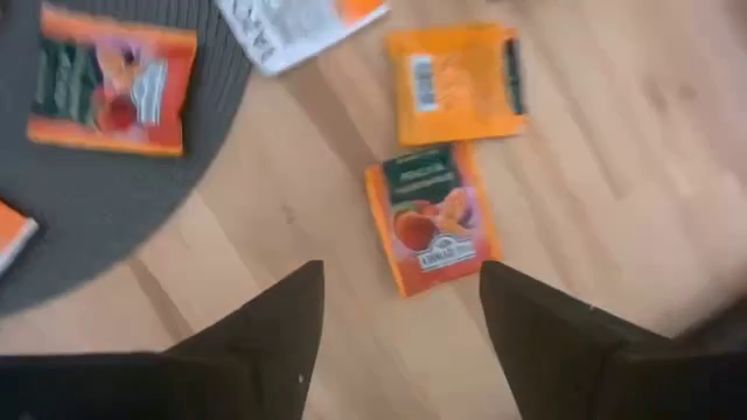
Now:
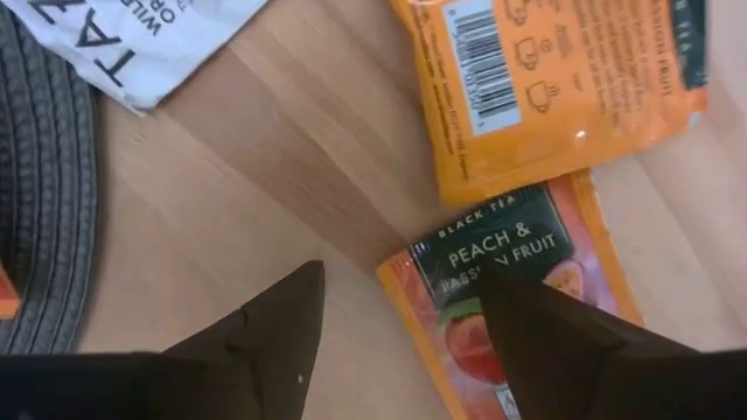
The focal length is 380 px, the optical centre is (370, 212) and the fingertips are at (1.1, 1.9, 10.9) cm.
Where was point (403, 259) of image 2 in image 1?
[377, 169]
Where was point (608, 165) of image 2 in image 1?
[479, 143]
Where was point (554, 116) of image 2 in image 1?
[453, 112]
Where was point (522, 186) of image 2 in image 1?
[437, 141]
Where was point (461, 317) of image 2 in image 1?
[403, 211]
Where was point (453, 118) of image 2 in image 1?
[410, 101]
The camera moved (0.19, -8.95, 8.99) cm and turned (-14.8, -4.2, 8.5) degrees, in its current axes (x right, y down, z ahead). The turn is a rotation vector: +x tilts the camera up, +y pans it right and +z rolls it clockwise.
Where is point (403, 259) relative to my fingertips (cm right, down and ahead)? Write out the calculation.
Match in image 1: (377, 169)
Lens distortion: small
Without the rotation = (377, 169) rotated by (14.8, 4.2, -8.5) degrees = (392, 61)
Shift in y = 61 - 259 = -198 px
Pixels from centre = 61 - 212 = -151 px
Depth = (focal length * move down - pixels from centre * move ahead) / shift = (380 * (-8.95) - (-151) * 8.99) / (-198) = (-3401 - (-1357.49)) / (-198) = -2043.51 / (-198) = 10.3 cm
Right of the camera = (x - centre x) * depth / focal length = (403 - 370) * 10.3 / 380 = 0.9 cm
Down from the camera = (y - centre y) * depth / focal length = (259 - 212) * 10.3 / 380 = 1.3 cm
From the fingertips = (right, down, depth) - fingertips = (0.9, 1.3, 10.3) - (1.1, 1.9, 10.9) = (-0.2, -0.6, -0.6) cm
Is that point where the fingertips would close? yes
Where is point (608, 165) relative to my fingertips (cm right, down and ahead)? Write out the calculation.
Match in image 1: (479, 143)
Lens distortion: small
Without the rotation = (479, 143) rotated by (14.8, 4.2, -8.5) degrees = (501, 11)
Shift in y = 11 - 165 = -154 px
Pixels from centre = 11 - 212 = -201 px
Depth = (focal length * move down - pixels from centre * move ahead) / shift = (380 * (-8.95) - (-201) * 8.99) / (-154) = (-3401 - (-1806.99)) / (-154) = -1594.01 / (-154) = 10.4 cm
Right of the camera = (x - centre x) * depth / focal length = (608 - 370) * 10.4 / 380 = 6.5 cm
Down from the camera = (y - centre y) * depth / focal length = (165 - 212) * 10.4 / 380 = -1.3 cm
From the fingertips = (right, down, depth) - fingertips = (6.5, -1.3, 10.4) - (1.1, 1.9, 10.9) = (5.4, -3.2, -0.5) cm
Is that point where the fingertips would close? no
